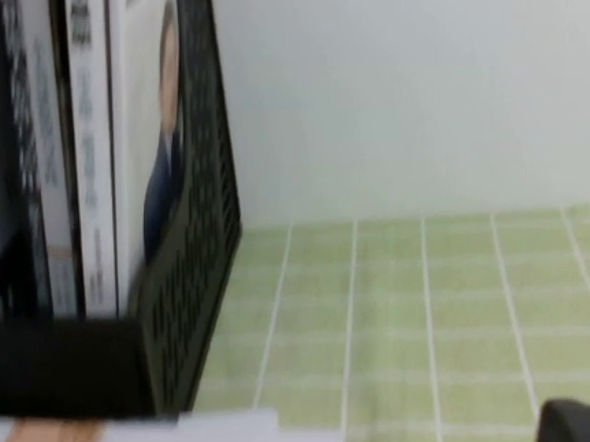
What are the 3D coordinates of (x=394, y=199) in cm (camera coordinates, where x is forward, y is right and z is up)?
(61.3, 7.4, 1.6)

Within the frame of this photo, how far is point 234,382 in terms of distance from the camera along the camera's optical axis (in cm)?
47.0

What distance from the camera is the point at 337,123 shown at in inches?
23.23

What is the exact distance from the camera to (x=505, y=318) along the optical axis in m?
0.496

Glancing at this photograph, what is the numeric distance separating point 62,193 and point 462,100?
30.9 cm

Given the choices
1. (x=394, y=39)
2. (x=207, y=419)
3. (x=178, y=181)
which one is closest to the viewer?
(x=207, y=419)

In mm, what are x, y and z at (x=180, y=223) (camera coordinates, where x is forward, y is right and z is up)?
(446, -62, -1)

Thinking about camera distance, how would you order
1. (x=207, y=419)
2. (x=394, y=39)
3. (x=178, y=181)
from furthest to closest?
(x=394, y=39) → (x=178, y=181) → (x=207, y=419)

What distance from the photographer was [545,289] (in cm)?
51.7

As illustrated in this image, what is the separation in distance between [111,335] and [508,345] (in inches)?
9.09

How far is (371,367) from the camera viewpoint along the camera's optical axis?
0.469 m

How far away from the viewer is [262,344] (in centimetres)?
49.9

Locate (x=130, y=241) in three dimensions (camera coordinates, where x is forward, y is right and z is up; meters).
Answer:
(0.379, -0.076, -0.010)

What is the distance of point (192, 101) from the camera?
1.623ft

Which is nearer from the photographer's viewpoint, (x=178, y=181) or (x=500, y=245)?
(x=178, y=181)

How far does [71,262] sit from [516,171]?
34.3cm

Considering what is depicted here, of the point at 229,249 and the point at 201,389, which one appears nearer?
the point at 201,389

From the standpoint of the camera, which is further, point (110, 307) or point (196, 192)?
point (196, 192)

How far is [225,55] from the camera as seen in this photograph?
1.880ft

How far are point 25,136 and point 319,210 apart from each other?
29.1 cm

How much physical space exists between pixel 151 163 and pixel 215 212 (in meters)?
0.137

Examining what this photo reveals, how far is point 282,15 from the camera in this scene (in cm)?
55.7

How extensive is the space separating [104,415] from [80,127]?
0.445 ft
